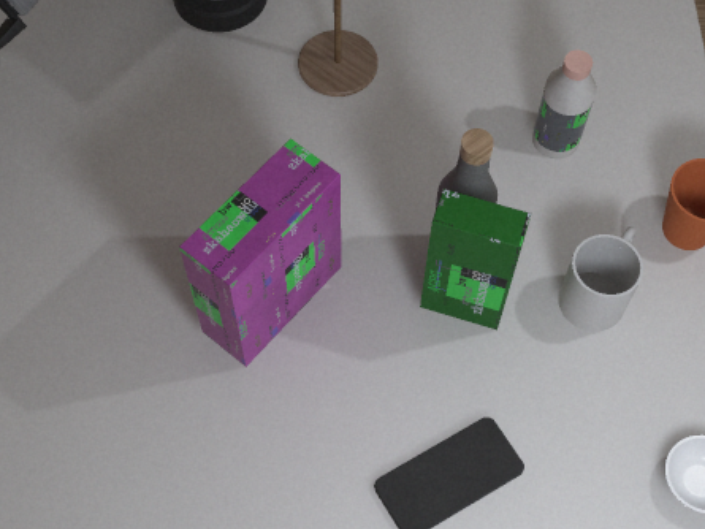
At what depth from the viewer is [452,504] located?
44.57 inches

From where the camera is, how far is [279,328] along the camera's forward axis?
3.998ft

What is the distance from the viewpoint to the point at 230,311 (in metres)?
1.092

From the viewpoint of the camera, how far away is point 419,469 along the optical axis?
114.8 cm

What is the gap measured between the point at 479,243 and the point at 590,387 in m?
0.231

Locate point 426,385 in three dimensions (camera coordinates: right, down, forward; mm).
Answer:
(78, 127, 1199)

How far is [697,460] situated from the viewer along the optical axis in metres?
1.159

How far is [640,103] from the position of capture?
4.479 ft

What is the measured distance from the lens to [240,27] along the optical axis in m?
1.407

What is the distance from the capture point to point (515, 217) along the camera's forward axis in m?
1.077

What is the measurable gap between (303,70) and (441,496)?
541mm

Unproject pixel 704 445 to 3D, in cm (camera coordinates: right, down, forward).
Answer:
(35.5, 18.3, 115.4)

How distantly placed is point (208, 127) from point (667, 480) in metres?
0.646

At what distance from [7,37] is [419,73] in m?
0.476

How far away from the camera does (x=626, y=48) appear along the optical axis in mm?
1403

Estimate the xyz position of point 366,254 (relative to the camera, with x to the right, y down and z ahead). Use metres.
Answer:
(0.016, -0.011, 1.270)
